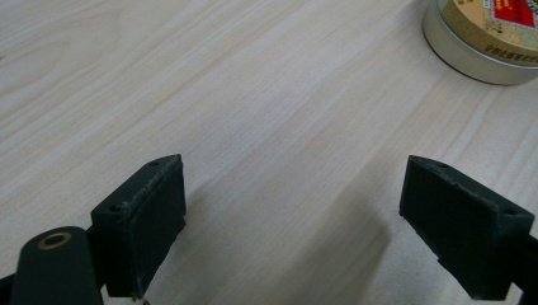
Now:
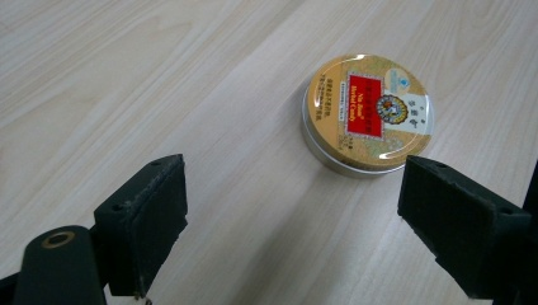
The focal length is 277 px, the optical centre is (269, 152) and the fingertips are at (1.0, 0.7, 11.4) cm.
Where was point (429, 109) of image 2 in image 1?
out of view
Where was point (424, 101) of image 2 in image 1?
out of view
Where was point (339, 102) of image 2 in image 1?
out of view
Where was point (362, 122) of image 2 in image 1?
[510, 12]
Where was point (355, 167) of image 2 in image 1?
[502, 55]
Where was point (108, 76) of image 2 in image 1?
out of view
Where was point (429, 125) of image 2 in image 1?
out of view
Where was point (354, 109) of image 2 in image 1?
[500, 0]
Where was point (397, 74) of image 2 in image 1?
out of view
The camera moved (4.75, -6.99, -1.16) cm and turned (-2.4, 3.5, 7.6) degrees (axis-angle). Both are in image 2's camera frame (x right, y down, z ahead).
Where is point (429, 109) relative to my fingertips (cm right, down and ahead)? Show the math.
Match in image 1: out of view, so can't triangulate
Depth by eye ≈ 15.0 cm
Right of the camera = (x - centre x) * depth / focal length = (429 - 269) * 15.0 / 277 = 8.7 cm
Down from the camera = (y - centre y) * depth / focal length = (109 - 152) * 15.0 / 277 = -2.3 cm
Offset = (right, down, depth) - fingertips = (8.7, -2.3, 15.0) - (1.0, 0.7, 11.4) = (7.7, -3.0, 3.6) cm
Is that point where the fingertips would close? no
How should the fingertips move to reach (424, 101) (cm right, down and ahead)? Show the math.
Match in image 1: out of view, so can't triangulate
Depth by eye ≈ 15.2 cm
Right of the camera = (x - centre x) * depth / focal length = (424 - 269) * 15.2 / 277 = 8.5 cm
Down from the camera = (y - centre y) * depth / focal length = (101 - 152) * 15.2 / 277 = -2.8 cm
Offset = (right, down, depth) - fingertips = (8.5, -2.8, 15.2) - (1.0, 0.7, 11.4) = (7.5, -3.5, 3.8) cm
Is that point where the fingertips would close? no
